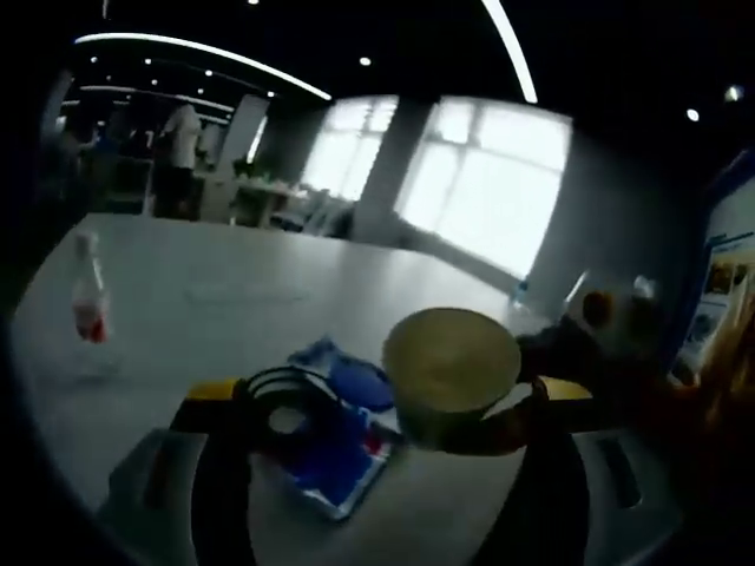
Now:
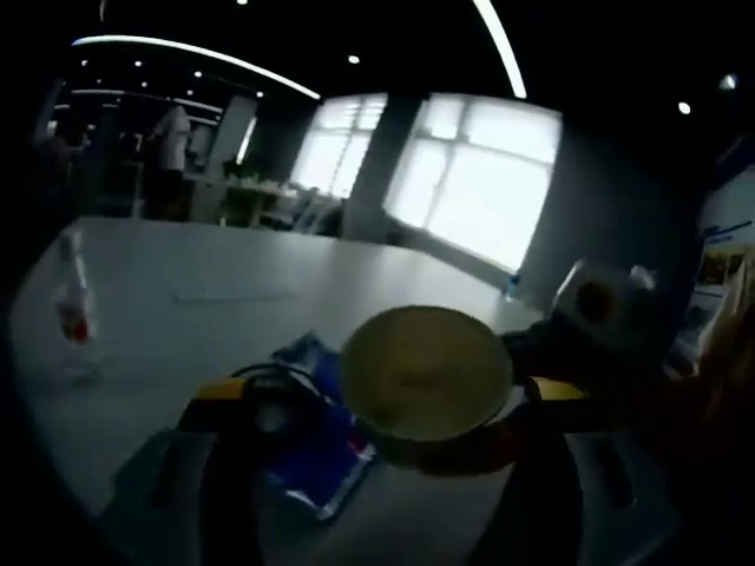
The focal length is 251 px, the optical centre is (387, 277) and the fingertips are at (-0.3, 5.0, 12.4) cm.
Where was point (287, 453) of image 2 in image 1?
[304, 454]
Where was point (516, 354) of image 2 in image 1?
[526, 355]
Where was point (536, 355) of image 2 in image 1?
[544, 358]
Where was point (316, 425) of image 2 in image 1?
[331, 427]
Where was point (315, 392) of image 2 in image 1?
[331, 395]
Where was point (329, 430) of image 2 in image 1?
[344, 433]
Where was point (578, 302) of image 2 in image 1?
[585, 309]
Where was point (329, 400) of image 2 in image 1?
[345, 403]
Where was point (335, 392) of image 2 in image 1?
[351, 395]
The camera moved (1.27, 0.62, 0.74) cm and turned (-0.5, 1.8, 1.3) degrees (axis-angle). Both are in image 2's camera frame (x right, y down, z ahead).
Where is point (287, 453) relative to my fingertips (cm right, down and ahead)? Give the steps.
In image 1: (304, 454)
Lens distortion: too large to triangulate
Estimated depth: about 19.1 cm
Right of the camera: about -10.1 cm
Down from the camera: about 17.7 cm
Offset = (right, down, depth) - fingertips = (-10.1, 17.7, 19.1) - (-0.3, 5.0, 12.4) = (-9.8, 12.7, 6.7) cm
Would the fingertips close on that exact spot? no
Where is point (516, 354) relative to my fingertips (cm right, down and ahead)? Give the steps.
In image 1: (526, 355)
Lens distortion: too large to triangulate
Estimated depth: about 15.4 cm
Right of the camera: about 9.0 cm
Down from the camera: about 5.4 cm
Offset = (right, down, depth) - fingertips = (9.0, 5.4, 15.4) - (-0.3, 5.0, 12.4) = (9.3, 0.4, 3.0) cm
Would the fingertips close on that exact spot? no
